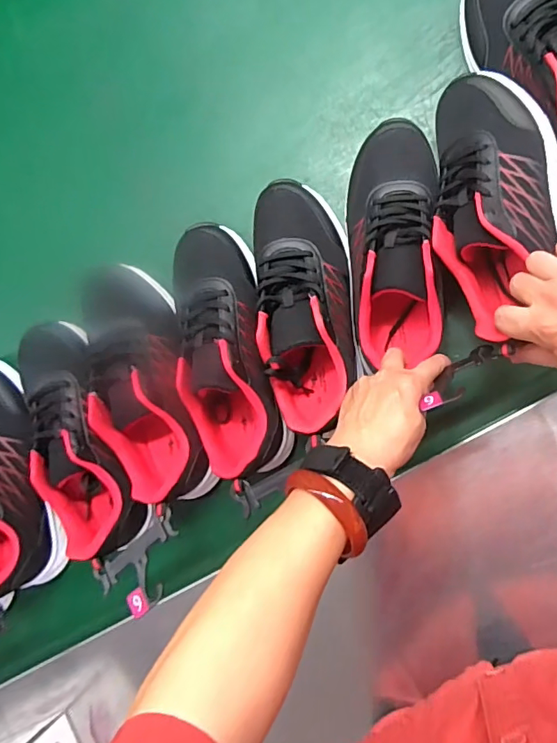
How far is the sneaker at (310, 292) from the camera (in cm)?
49.4
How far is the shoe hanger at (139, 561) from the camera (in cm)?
46.5
